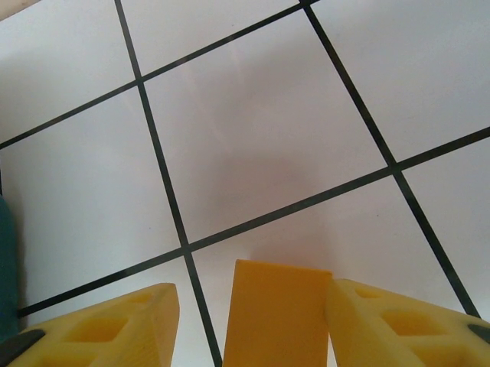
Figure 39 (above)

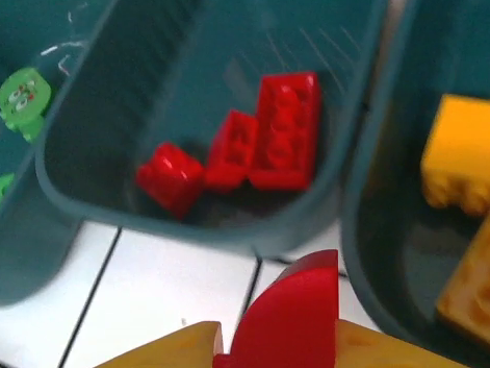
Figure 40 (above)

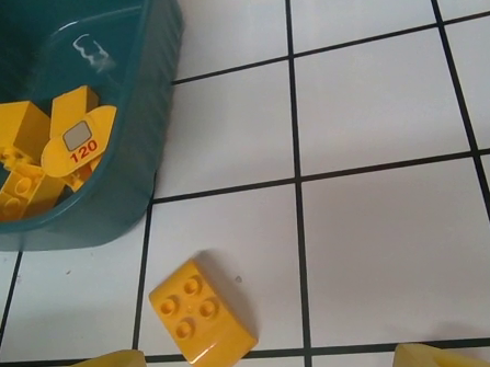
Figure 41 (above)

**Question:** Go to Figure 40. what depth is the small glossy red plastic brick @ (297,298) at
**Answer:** 7.1 centimetres

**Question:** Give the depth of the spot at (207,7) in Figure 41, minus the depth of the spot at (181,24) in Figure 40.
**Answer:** 6.3 centimetres

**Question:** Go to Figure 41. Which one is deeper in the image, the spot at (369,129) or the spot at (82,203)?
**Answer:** the spot at (369,129)

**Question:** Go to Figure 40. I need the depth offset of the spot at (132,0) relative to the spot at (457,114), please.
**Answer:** 8.7 centimetres

